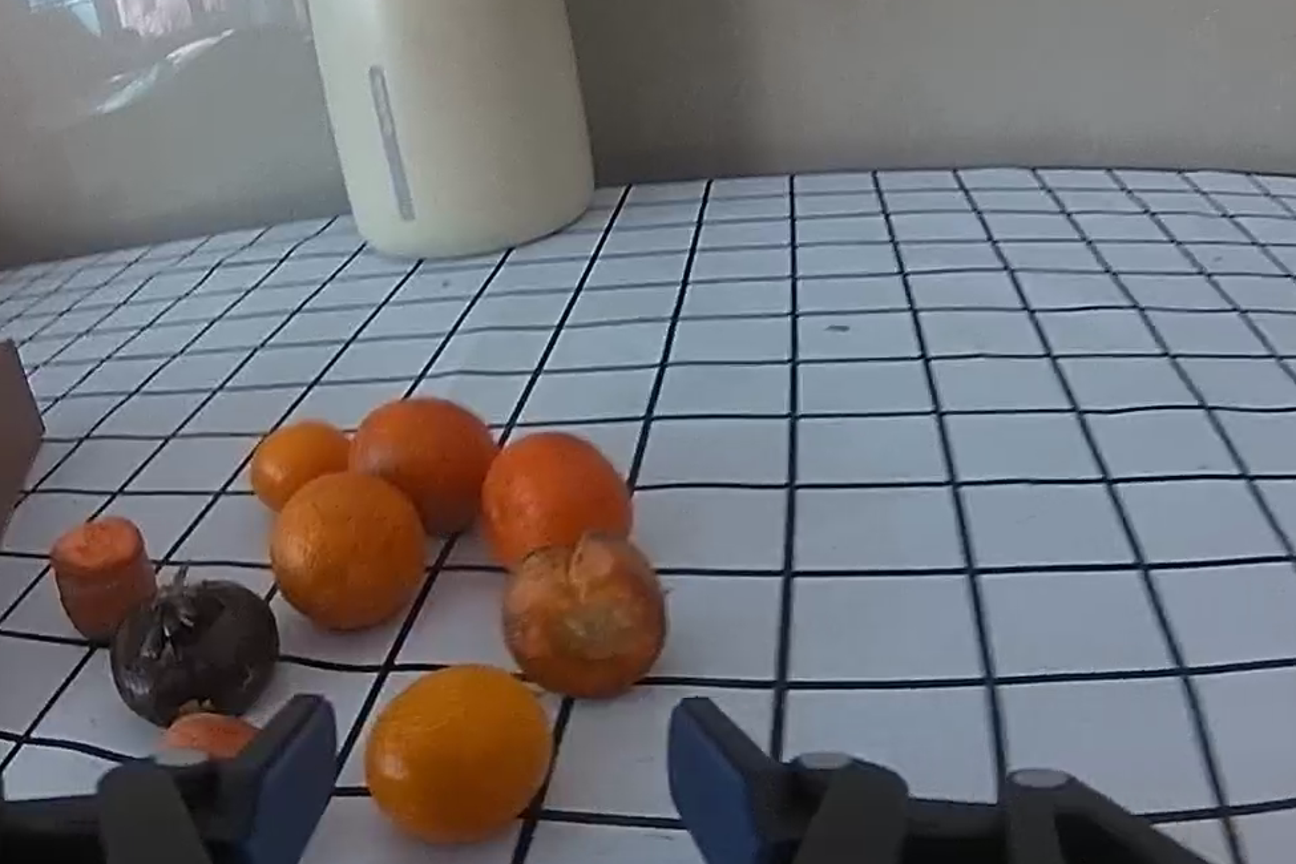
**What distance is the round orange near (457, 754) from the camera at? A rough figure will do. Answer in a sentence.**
The round orange near (457, 754) appears at a camera distance of 18 centimetres.

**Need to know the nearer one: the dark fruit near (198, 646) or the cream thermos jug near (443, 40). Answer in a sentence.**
Measured from the camera, the closer of the dark fruit near (198, 646) and the cream thermos jug near (443, 40) is the dark fruit.

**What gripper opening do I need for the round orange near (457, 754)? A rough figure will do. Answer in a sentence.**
A grasp on the round orange near (457, 754) requires a jaw opening of about 4 centimetres.

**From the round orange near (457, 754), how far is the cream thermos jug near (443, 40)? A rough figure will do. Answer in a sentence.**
The straight-line distance between the round orange near (457, 754) and the cream thermos jug near (443, 40) is 37 centimetres.

